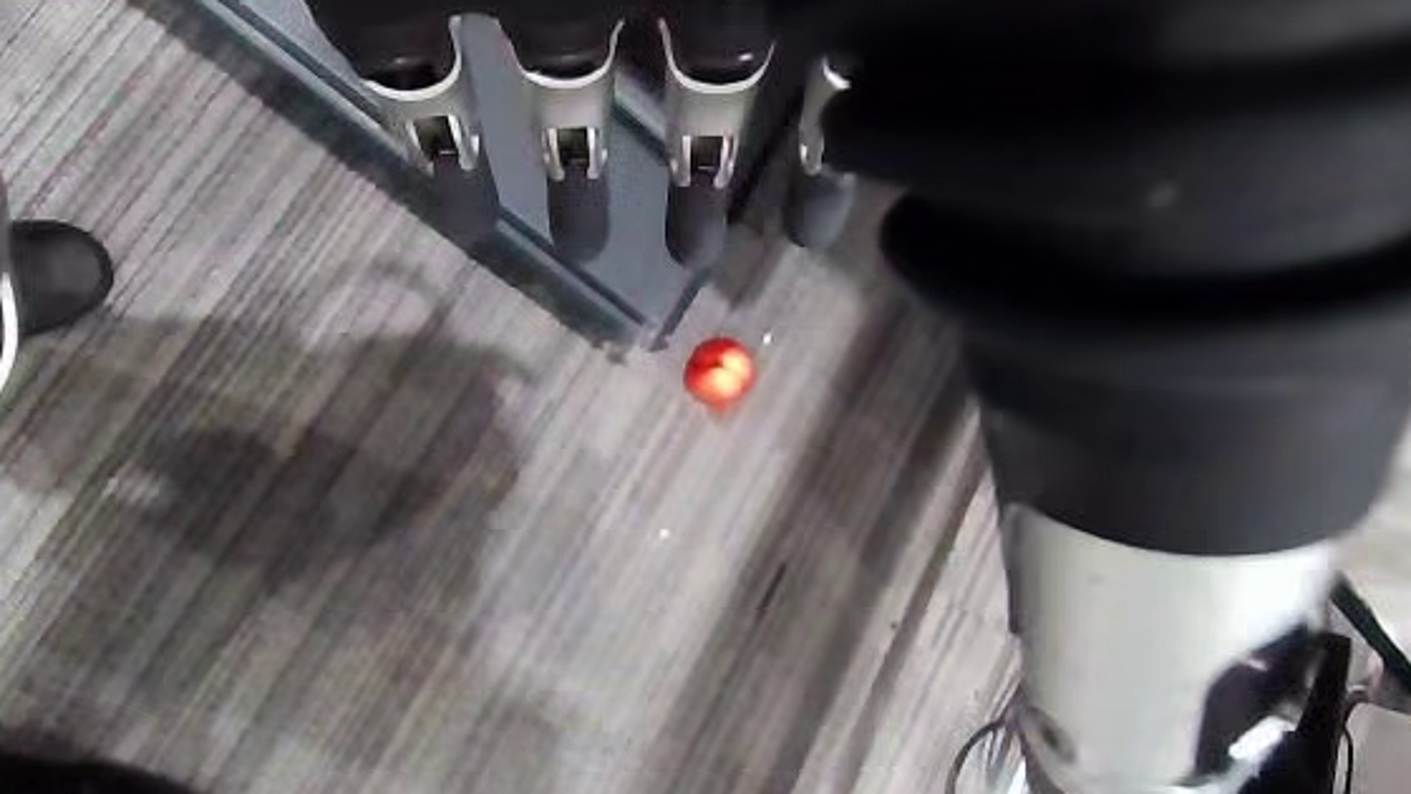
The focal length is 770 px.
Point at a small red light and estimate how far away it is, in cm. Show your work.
Position in the image: (719, 376)
Edges: (696, 395), (744, 347)
Size in the image = √((744 - 696)² + (395 - 347)²) = 68 px
Actual size ≈ 6.1 cm
Distance from the camera = focal length × actual size / size in the image = 770 × 6.1 / 68 = 69.1 cm
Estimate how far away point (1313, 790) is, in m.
1.03
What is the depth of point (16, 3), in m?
0.48
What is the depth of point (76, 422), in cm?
51.6
